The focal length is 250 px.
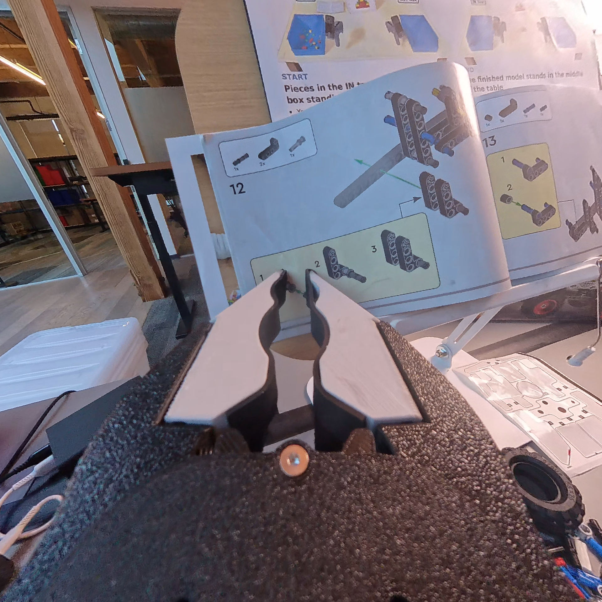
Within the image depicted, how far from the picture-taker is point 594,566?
0.17 m

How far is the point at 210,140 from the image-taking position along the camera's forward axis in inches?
5.46

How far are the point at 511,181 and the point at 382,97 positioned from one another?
0.11 meters

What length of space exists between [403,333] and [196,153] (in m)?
0.16

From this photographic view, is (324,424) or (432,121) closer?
(324,424)

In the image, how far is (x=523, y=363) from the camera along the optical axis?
1.040ft

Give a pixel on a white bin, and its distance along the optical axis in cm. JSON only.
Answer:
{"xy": [65, 351], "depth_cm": 89.7}

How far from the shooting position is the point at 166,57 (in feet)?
8.91

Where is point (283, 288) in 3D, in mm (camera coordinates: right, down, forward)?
(-9, -6, 130)

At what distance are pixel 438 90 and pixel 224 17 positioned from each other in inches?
4.99

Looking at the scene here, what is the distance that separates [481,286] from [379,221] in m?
0.07

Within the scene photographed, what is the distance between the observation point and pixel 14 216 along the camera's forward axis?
3836 mm

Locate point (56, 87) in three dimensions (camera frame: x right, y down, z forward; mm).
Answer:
(-1515, -1323, 1566)

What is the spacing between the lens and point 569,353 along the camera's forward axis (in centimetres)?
33.5

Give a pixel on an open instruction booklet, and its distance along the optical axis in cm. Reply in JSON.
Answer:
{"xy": [325, 195], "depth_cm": 14.0}

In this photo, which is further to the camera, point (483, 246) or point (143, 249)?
point (143, 249)

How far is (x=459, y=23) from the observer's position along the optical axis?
0.581ft

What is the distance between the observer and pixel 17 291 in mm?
2912

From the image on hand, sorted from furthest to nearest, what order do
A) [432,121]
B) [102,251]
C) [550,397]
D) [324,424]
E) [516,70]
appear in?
[102,251], [550,397], [516,70], [432,121], [324,424]
